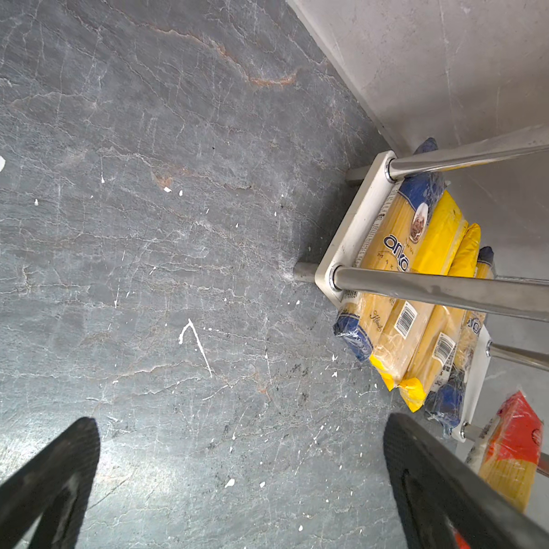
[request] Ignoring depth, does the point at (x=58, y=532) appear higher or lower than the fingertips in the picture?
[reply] In the picture, the point at (x=58, y=532) appears lower than the fingertips.
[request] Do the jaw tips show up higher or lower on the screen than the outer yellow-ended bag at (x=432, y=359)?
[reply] The jaw tips are lower in the image.
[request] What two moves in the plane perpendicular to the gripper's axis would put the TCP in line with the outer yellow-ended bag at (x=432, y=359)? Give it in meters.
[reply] Move 0.252 m to the right and 0.203 m down.
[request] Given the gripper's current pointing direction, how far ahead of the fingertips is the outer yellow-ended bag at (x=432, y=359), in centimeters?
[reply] 24.4 cm or so.
